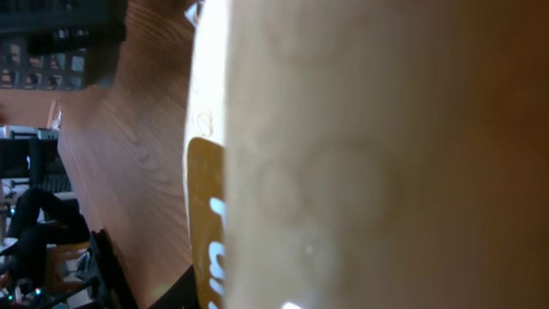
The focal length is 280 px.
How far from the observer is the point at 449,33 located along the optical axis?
0.427 ft

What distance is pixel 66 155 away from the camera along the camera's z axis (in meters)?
0.666

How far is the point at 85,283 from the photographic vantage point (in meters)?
0.408

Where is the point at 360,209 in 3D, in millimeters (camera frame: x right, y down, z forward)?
(45, 29, 142)

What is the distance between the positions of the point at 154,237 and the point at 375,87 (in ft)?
1.037

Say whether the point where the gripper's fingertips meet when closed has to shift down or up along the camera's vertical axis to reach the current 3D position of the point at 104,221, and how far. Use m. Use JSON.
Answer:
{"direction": "down", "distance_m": 0.084}

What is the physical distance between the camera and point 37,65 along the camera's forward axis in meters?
0.364

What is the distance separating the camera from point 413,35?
0.140 metres

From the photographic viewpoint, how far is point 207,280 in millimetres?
68

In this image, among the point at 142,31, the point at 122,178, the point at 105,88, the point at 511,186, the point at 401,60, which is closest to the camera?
the point at 511,186

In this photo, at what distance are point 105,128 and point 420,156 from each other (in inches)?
19.38

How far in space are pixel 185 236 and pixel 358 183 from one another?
0.714ft

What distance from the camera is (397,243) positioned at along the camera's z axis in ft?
0.430

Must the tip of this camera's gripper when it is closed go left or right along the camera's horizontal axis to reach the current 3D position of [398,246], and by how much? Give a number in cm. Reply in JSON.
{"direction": "right", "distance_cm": 6.0}

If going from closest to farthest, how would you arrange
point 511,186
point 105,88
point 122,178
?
point 511,186 → point 122,178 → point 105,88

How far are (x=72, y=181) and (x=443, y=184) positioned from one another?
734 mm

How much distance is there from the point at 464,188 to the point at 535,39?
66mm

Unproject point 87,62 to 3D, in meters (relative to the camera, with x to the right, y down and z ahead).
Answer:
(-0.266, -0.131, 0.396)

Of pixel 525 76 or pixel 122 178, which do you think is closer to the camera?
pixel 525 76

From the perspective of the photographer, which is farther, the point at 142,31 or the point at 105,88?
the point at 105,88

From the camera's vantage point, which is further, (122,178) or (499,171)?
(122,178)

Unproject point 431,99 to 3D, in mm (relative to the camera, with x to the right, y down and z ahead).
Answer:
(76, -26, 133)

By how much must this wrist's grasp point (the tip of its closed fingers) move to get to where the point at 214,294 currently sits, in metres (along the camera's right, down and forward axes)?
(-0.016, 0.004, -0.018)

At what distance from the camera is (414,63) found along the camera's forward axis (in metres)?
0.138

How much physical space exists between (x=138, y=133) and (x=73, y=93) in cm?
37.5

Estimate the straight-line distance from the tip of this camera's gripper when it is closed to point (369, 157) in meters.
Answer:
0.078

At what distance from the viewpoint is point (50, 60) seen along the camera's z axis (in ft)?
1.204
